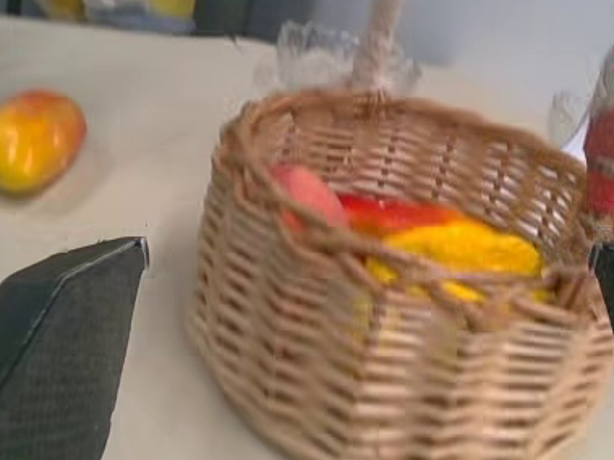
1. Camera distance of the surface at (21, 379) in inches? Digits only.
2.4
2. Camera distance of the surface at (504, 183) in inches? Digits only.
14.7
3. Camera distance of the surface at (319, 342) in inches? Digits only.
8.9
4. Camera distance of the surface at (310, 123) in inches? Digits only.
13.8
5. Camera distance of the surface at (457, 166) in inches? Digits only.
15.0
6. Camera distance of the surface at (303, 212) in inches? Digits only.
9.0
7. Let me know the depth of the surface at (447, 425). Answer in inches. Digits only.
9.0
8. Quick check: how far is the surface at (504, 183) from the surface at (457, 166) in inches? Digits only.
1.2
